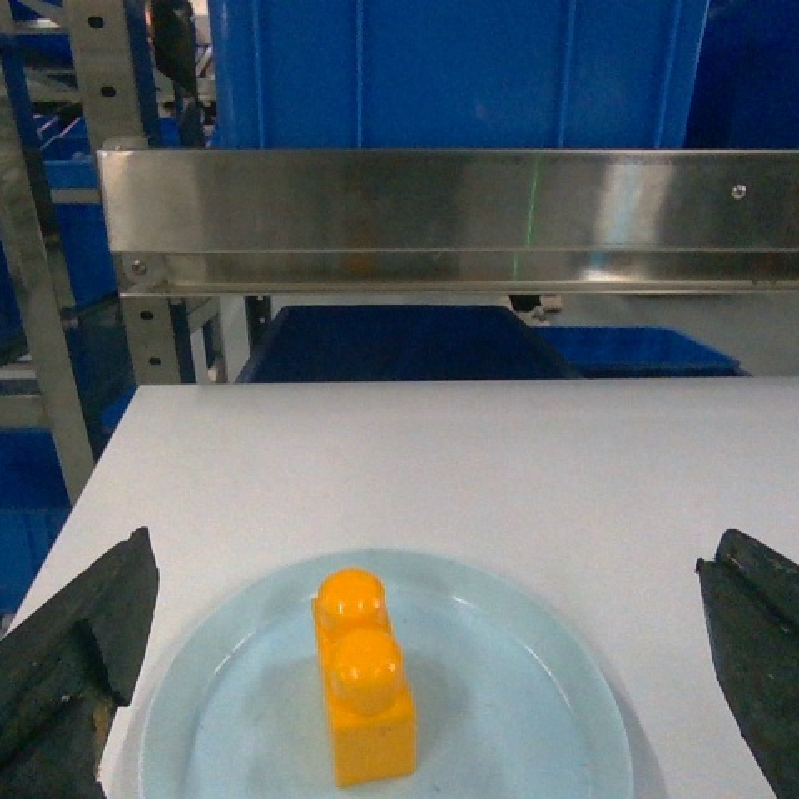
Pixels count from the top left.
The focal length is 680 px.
Distance the end effector must still advance to draw level with the pale blue plate?
=> 3.8 inches more.
What's the image-vertical offset of the pale blue plate from the gripper's line in the wrist camera?
=> Go 6.8 inches down.
Is the gripper currently to the right of the pale blue plate, so that it must move left? Yes or no?
=> No
My fingers vs the orange-yellow studded block: how far apart, left to right?
=> I'd say 0.3 inches to the left.
